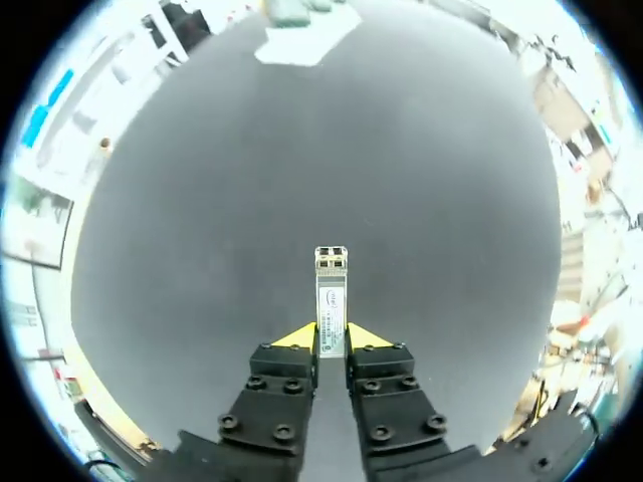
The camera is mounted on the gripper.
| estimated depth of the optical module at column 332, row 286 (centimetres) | 10 |
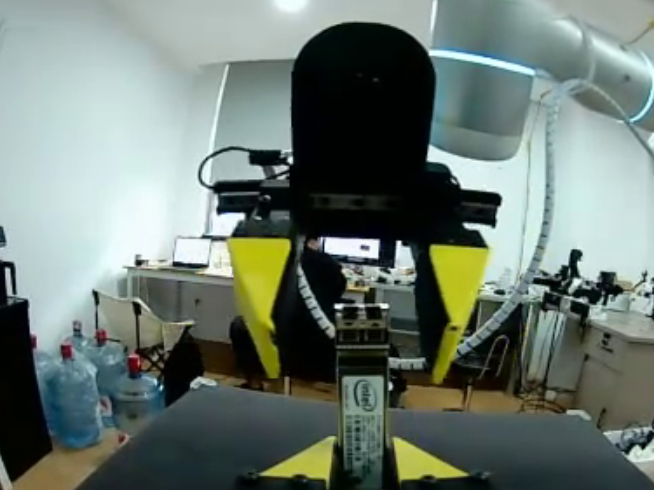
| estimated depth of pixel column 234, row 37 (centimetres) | 258 |
